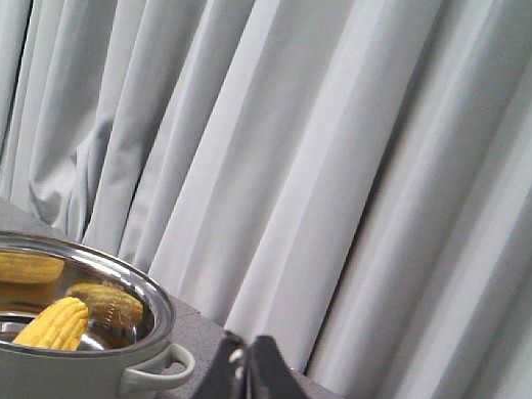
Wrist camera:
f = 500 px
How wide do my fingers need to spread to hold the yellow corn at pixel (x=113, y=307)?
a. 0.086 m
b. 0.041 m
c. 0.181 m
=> b. 0.041 m
